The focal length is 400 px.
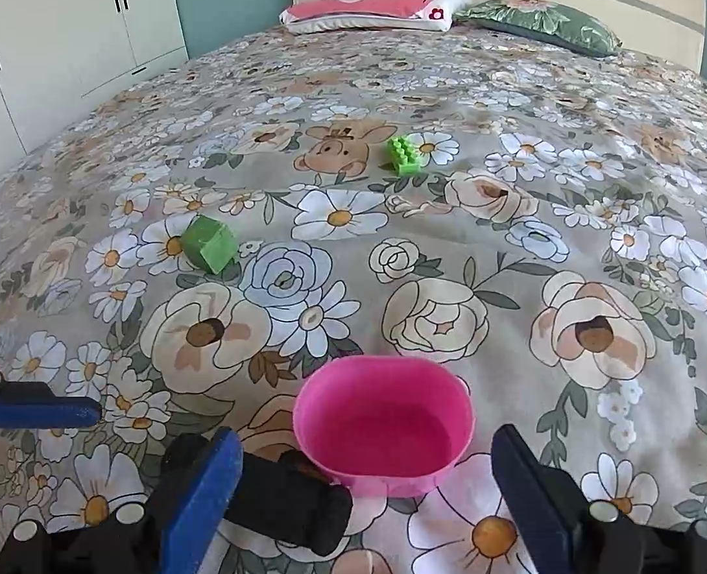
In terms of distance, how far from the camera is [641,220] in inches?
11.63

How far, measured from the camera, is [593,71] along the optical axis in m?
0.774

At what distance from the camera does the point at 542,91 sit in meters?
0.598

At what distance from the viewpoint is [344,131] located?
44.3 cm

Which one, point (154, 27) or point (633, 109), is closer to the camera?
point (633, 109)

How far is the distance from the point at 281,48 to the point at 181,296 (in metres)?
1.099

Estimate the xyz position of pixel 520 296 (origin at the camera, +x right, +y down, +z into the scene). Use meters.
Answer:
(0.104, 0.004, 0.235)

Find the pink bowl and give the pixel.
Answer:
(384, 427)

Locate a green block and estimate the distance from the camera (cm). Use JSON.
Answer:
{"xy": [209, 243], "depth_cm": 27.3}

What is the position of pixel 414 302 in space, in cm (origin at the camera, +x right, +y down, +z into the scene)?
(3.7, 0.9, 24.1)

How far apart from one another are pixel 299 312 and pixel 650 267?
27.0cm

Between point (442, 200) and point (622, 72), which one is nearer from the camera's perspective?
point (442, 200)

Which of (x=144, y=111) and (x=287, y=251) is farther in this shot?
(x=144, y=111)

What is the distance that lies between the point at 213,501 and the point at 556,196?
351mm

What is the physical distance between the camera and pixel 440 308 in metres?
0.235

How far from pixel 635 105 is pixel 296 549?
884 mm

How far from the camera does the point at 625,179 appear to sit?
1.157 feet

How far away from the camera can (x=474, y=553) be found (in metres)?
0.138

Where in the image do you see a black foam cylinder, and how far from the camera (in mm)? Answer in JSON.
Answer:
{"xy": [298, 508], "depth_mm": 136}

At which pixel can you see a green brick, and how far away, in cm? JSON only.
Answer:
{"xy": [403, 155], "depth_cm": 36.8}

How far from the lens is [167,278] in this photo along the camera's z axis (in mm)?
280

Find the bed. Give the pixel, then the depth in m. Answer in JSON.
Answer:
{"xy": [661, 245], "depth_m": 0.270}
